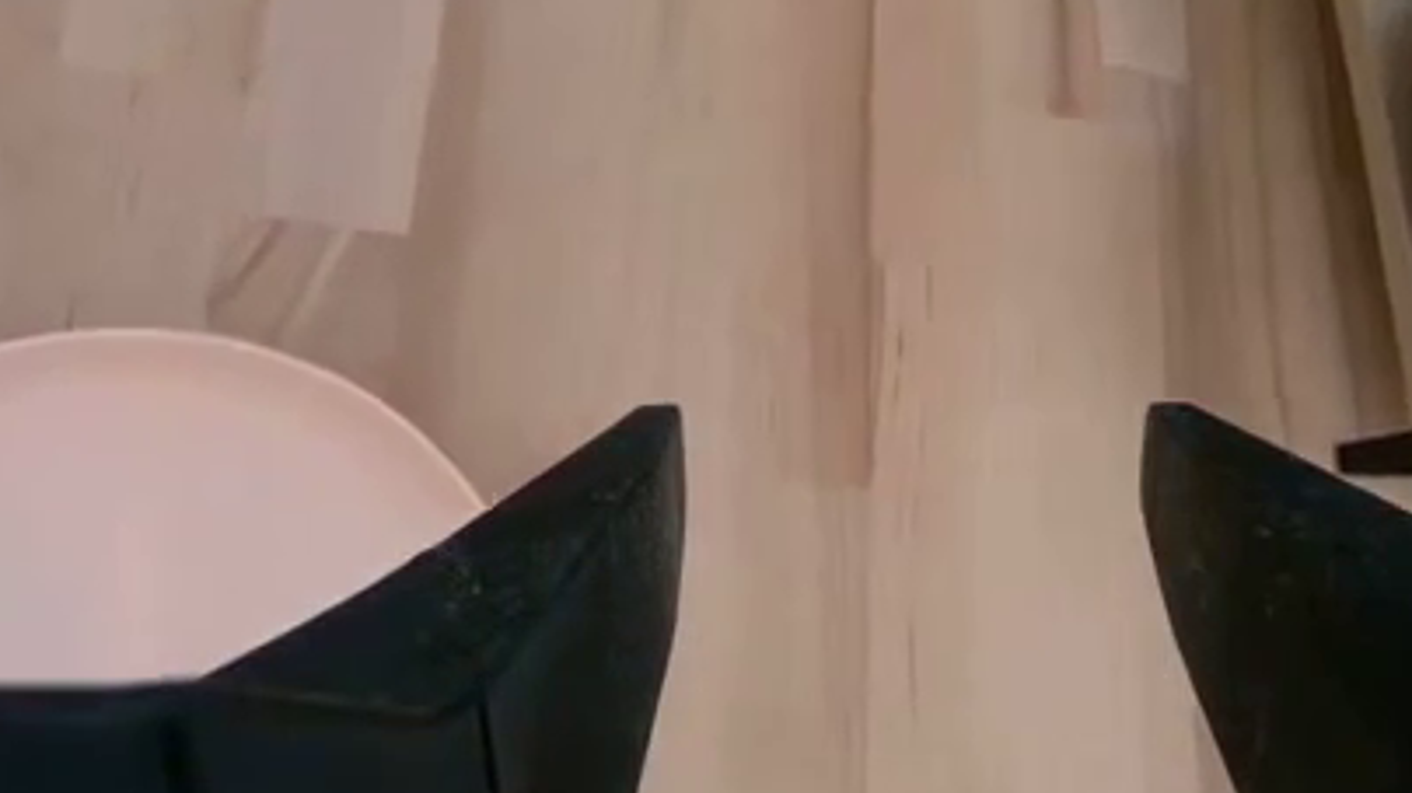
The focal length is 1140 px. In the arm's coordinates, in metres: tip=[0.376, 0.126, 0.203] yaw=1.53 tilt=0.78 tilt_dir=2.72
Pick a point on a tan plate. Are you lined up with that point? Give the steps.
Tan plate: pixel (71, 511)
Spot straight below the gripper: (577, 583)
Gap right in the image ≈ -0.120 m
Gap up in the image ≈ 0.012 m
Image right, in the arm's axes = (cos(yaw), sin(yaw)) = (cos(1.53), sin(1.53)) = (0.041, 0.999)
Image up, in the arm's axes = (-sin(yaw), cos(yaw)) = (-0.999, 0.041)
Move = gap right × image right + gap up × image up = -0.120 × (0.041, 0.999) + 0.012 × (-0.999, 0.041) = (-0.017, -0.119) m
Target = tip + move = (0.376, 0.126) + (-0.017, -0.119) = (0.359, 0.007) m
Distance to move = √((-0.017)² + (-0.119)²) = 0.120 m
Lined up (within 0.02 m)? 0.120 ≥ 0.02, so no
